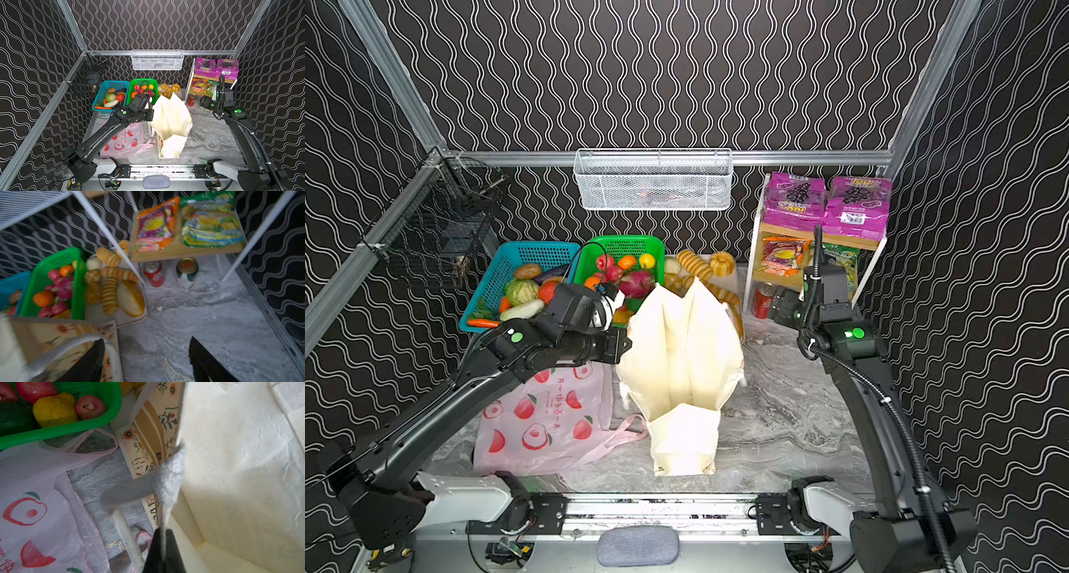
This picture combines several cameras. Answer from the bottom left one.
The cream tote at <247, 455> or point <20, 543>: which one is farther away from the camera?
point <20, 543>

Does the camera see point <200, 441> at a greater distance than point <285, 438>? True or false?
True

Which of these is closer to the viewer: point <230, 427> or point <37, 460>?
point <230, 427>

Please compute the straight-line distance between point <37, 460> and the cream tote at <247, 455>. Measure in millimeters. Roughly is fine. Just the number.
399

